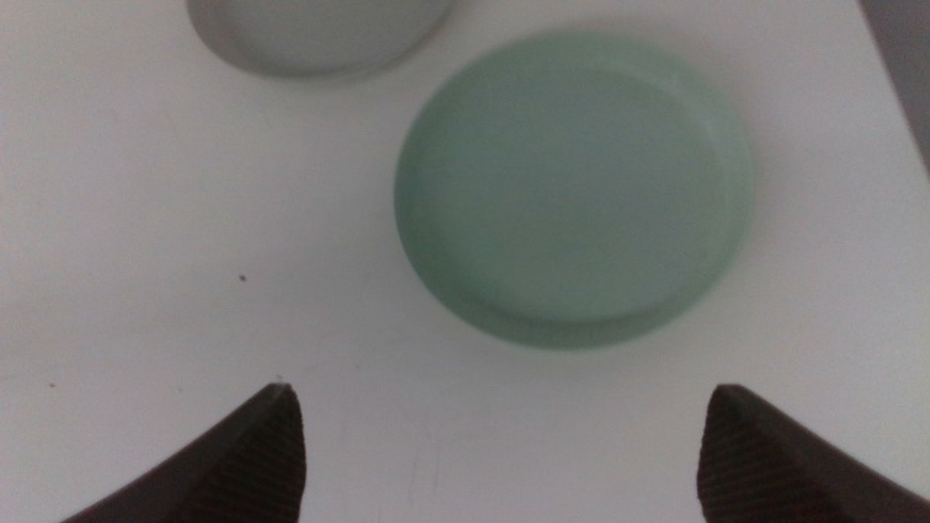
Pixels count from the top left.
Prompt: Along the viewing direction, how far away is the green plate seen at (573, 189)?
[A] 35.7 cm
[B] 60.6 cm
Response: A

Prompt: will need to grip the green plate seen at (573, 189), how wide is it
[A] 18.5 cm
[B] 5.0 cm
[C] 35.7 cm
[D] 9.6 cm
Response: A

